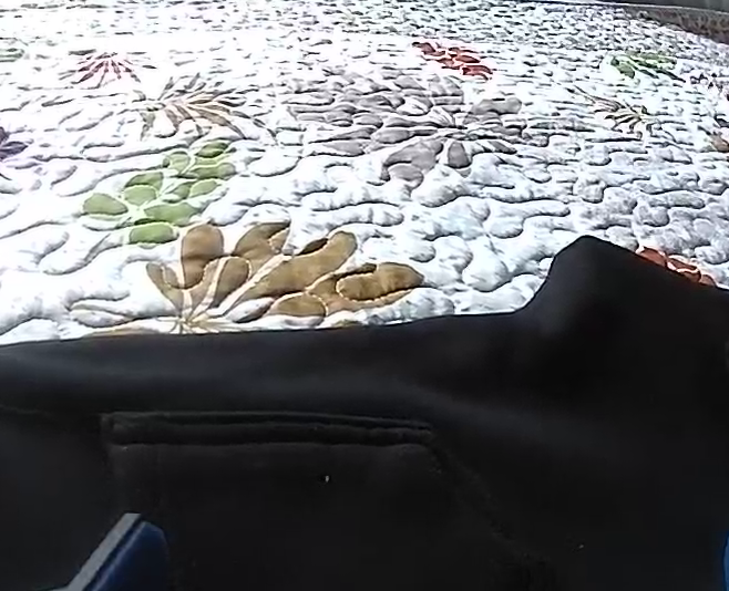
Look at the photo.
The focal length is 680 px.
Input: depth from camera for point (51, 193)
Use a full sentence.
Output: From the look of it, point (51, 193) is 297 millimeters from the camera.
Input: Distance of point (637, 452) from camera < 100 millimeters? (yes/no)
Output: no
Input: Order point (260, 497) and point (616, 174) by distance to the camera: which is closest? Use a full sentence.
Output: Between point (616, 174) and point (260, 497), the nearer to the camera turns out to be point (260, 497).
Input: How far off is point (616, 174) from point (629, 200)? Use a full sentence.
Output: A string stretched from point (629, 200) to point (616, 174) would measure 32 millimeters.
Input: what is distance of point (657, 131) to the camera
Use a full sentence.
Output: Looking through the camera, point (657, 131) is about 494 millimeters away.
